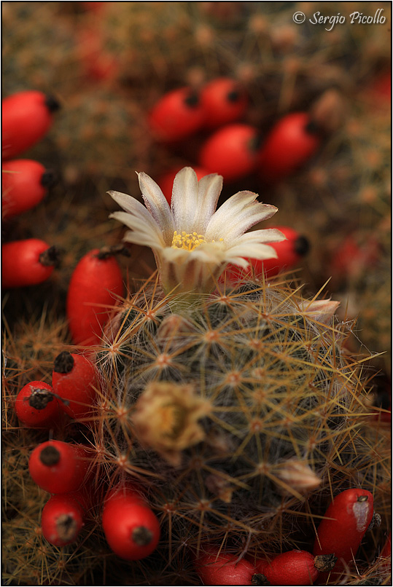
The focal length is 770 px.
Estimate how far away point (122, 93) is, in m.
0.11
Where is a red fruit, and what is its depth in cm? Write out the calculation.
Position in the image: (92, 296)
Edges: (81, 344), (103, 251)
Apparent size = sqrt((103 - 81)^2 + (344 - 251)^2) = 96 px
True size ≈ 1.0 cm
Distance from the camera = focal length * true size / apparent size = 770 * 1.0 / 96 = 8.0 cm
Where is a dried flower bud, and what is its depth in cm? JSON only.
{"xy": [170, 419], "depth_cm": 6.5}
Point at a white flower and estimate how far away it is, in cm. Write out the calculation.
Position in the image: (195, 229)
Edges: (111, 214), (283, 239)
Apparent size = sqrt((283 - 111)^2 + (239 - 214)^2) = 174 px
True size ≈ 1.8 cm
Distance from the camera = focal length * true size / apparent size = 770 * 1.8 / 174 = 8.0 cm
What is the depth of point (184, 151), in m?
0.11
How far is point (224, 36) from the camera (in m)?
0.11
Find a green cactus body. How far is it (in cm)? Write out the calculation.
Position in the image: (235, 404)
Edges: (130, 304), (318, 489)
Apparent size = sqrt((318 - 130)^2 + (489 - 304)^2) = 264 px
True size ≈ 2.4 cm
Distance from the camera = focal length * true size / apparent size = 770 * 2.4 / 264 = 7.0 cm
